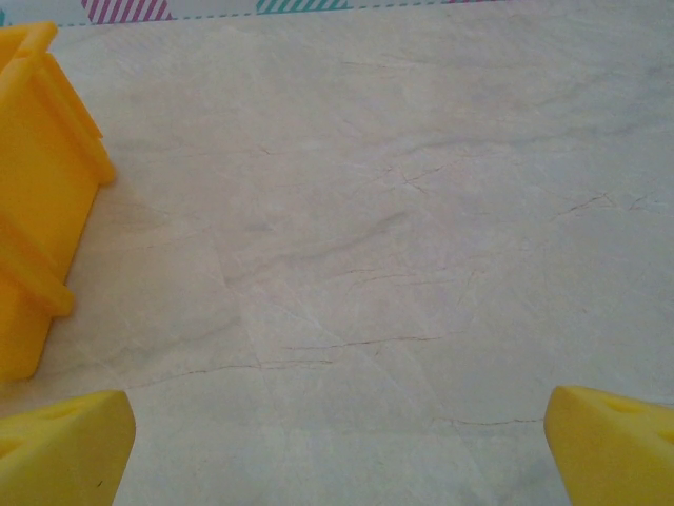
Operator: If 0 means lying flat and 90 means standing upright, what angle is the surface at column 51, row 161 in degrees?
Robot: Approximately 85 deg
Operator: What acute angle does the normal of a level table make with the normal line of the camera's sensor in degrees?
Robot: Approximately 38 deg
